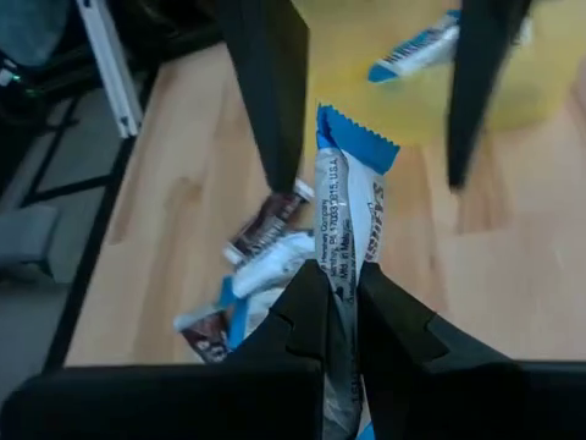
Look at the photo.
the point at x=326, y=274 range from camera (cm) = 10
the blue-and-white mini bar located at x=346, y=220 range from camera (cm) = 10
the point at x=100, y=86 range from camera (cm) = 51
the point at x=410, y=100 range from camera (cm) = 23
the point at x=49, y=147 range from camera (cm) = 251
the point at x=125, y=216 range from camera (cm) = 36
